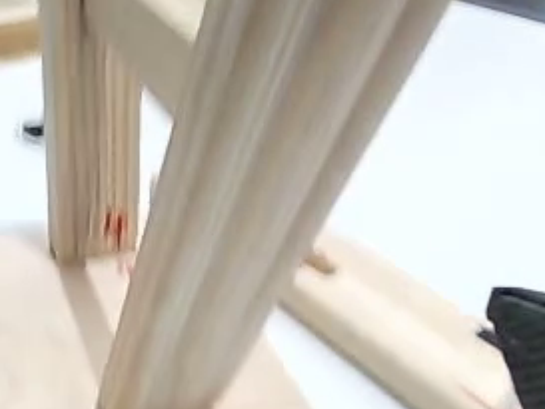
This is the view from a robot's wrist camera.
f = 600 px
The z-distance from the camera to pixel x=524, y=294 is 9.5 cm.
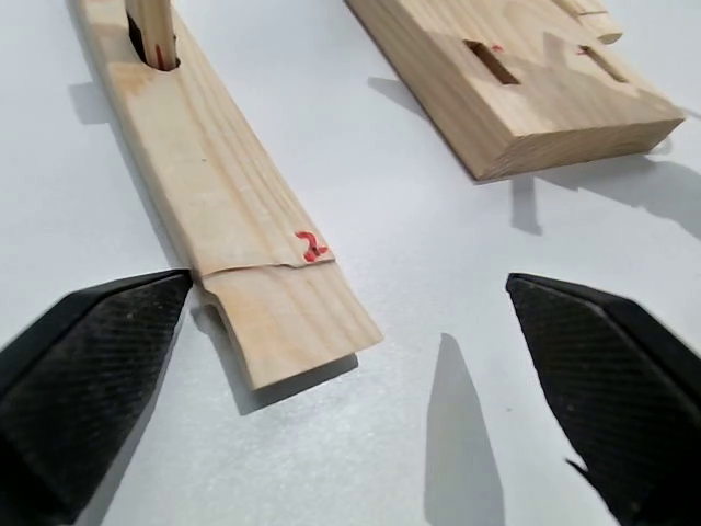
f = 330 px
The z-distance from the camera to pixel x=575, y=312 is 7.0 cm.
